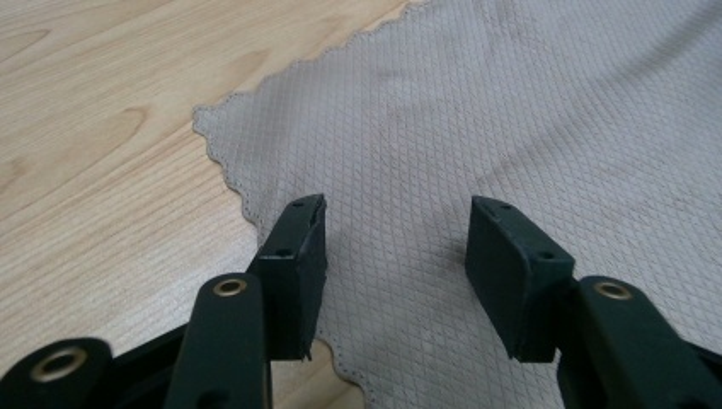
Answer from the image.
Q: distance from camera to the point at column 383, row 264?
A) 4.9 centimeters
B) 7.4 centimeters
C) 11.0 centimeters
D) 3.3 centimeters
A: C) 11.0 centimeters
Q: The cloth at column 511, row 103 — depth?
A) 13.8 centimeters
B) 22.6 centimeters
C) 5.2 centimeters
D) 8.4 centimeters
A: A) 13.8 centimeters
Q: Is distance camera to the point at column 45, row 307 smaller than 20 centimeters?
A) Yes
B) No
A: A) Yes
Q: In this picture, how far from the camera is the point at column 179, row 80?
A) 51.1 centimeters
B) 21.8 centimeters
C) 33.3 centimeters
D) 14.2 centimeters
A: D) 14.2 centimeters
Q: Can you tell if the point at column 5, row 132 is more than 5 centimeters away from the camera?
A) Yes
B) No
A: A) Yes
